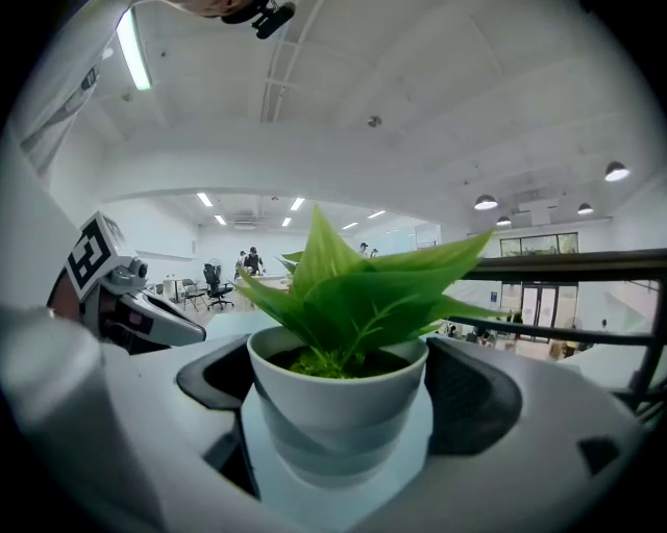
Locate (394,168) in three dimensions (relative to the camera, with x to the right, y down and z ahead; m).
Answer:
(1.274, -2.164, 3.182)

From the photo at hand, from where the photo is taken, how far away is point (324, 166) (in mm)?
2458

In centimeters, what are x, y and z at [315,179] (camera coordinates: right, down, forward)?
(-39.2, -137.0, 240.8)

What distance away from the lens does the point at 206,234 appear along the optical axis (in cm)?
562.0

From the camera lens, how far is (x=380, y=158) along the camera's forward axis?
9.782 ft

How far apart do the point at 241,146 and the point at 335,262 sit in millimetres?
2859

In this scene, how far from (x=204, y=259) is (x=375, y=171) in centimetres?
732.1

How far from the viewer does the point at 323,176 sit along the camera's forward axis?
2.472 m

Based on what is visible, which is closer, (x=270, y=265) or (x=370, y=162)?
(x=370, y=162)

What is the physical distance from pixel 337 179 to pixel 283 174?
92.9 centimetres

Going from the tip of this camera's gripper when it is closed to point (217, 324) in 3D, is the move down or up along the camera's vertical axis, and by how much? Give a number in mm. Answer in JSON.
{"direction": "down", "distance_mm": 238}

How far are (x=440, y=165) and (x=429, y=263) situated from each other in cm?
470.2

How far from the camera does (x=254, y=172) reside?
1957mm

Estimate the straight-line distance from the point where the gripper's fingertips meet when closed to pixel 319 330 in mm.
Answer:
26

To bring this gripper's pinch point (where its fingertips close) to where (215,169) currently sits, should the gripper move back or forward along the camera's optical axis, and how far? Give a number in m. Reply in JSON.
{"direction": "forward", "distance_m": 1.581}

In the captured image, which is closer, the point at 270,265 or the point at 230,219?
the point at 230,219

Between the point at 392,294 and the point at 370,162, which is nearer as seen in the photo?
the point at 392,294

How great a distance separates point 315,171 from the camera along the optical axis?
2394 millimetres

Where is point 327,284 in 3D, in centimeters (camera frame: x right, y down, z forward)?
(-0.6, 1.1, 7.8)

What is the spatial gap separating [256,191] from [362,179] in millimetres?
1916

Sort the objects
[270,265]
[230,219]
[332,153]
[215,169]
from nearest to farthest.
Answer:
[215,169]
[332,153]
[230,219]
[270,265]

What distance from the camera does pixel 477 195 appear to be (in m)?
3.975

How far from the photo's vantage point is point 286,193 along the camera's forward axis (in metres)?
2.262

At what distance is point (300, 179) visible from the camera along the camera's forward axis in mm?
2296

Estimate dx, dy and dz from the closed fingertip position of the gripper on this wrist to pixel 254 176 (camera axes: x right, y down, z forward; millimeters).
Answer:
(-1222, -1308, 1860)

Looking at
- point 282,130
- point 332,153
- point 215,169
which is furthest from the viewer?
point 332,153

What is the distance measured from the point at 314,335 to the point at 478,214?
7923 millimetres
